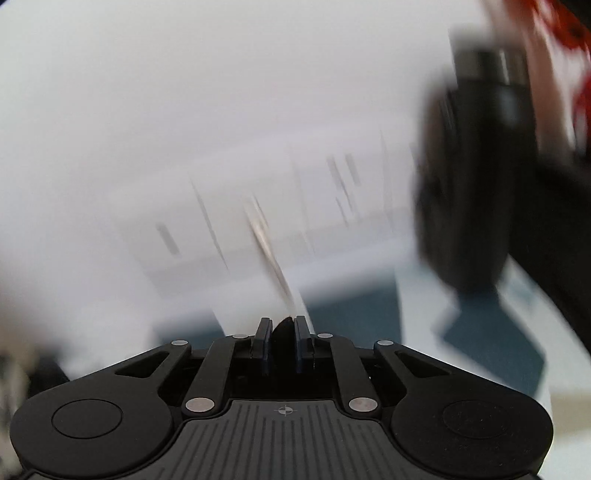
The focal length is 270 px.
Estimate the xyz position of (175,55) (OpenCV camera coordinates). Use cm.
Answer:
(-9.5, -15.5, 17.8)

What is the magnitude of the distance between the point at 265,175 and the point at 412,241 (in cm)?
18.2

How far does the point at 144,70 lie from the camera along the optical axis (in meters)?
0.178

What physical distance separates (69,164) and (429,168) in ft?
1.162

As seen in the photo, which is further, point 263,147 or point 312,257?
point 312,257

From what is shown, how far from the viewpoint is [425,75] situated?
21.6 cm

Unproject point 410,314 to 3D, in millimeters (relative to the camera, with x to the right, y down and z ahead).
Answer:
(114, 72, 254)

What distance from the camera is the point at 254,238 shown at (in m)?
0.268

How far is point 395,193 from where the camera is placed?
0.883ft

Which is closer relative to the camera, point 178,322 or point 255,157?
point 255,157

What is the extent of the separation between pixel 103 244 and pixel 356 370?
11.03 inches

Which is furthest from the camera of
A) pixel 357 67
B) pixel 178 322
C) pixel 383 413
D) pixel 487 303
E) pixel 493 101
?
pixel 178 322

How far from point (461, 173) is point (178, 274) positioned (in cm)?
29.0

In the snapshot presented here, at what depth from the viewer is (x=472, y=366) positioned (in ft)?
0.623

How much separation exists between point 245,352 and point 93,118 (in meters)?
0.240

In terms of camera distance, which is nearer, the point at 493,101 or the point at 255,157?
the point at 493,101

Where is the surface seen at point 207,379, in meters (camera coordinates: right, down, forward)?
(-0.023, 0.036, 0.064)

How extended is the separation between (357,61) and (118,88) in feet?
0.677

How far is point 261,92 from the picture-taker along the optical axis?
0.209 metres

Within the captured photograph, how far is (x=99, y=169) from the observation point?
8.21 inches

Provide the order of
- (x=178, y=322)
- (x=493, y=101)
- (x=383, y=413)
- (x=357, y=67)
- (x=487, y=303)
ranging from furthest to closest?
(x=178, y=322)
(x=487, y=303)
(x=357, y=67)
(x=493, y=101)
(x=383, y=413)

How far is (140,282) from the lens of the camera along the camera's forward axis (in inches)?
10.75

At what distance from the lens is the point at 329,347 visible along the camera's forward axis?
0.090 metres
